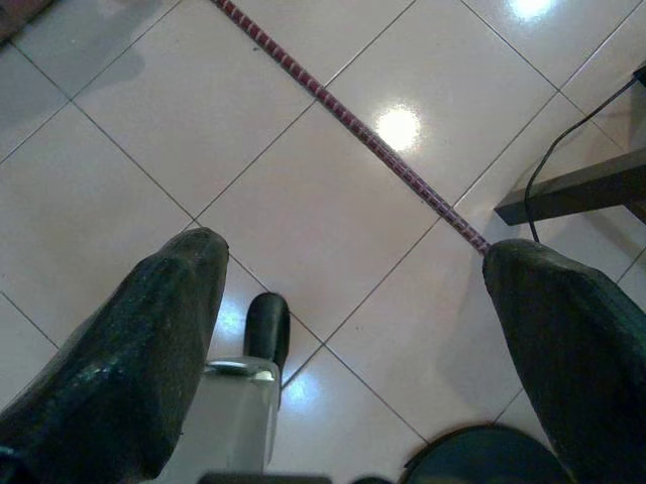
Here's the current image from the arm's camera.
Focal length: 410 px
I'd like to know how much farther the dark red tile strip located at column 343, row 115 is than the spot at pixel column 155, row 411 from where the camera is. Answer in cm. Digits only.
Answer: 61.0
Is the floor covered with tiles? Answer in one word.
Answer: Yes
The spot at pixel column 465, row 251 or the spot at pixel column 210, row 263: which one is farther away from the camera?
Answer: spot at pixel column 465, row 251
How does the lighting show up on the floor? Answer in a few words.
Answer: Bright, glossy reflections
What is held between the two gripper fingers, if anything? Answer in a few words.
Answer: Nothing, the gripper is empty
